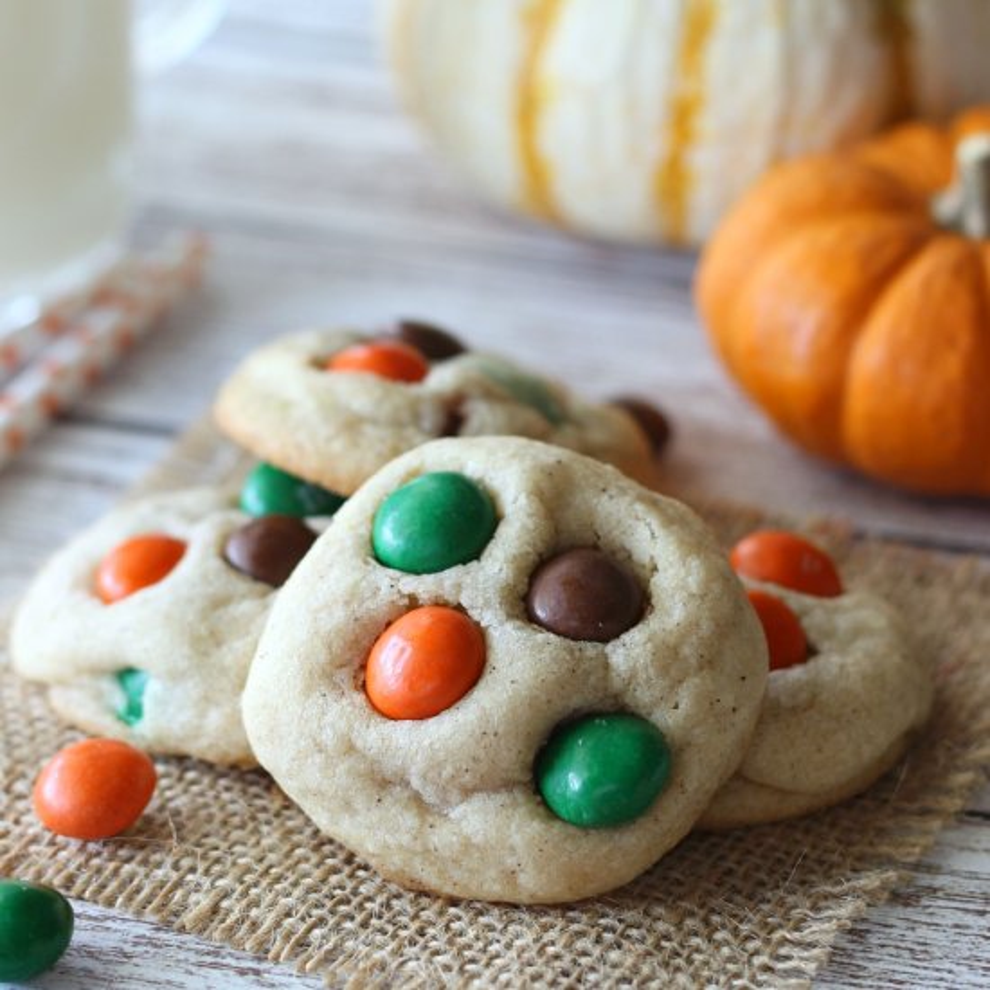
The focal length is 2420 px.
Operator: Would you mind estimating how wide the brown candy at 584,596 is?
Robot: Probably around 0.5 inches.
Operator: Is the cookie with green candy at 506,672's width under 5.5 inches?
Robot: Yes.
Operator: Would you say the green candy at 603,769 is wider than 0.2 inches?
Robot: Yes.
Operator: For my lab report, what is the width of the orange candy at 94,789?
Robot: Close to 0.6 inches.
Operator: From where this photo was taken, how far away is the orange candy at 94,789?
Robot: Looks like 11.9 inches.
